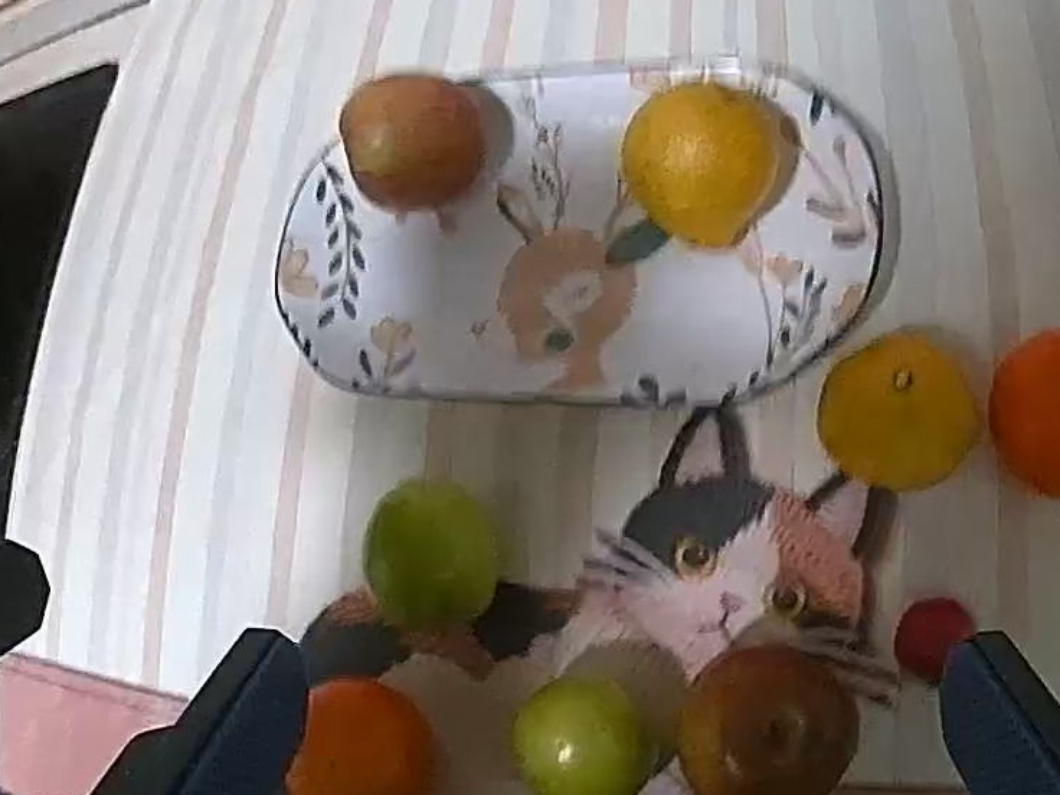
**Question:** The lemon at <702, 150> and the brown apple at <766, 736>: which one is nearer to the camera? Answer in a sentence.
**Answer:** The brown apple is closer.

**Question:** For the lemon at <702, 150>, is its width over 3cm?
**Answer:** yes

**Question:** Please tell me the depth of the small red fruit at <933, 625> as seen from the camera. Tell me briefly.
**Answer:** Maybe 29.6cm.

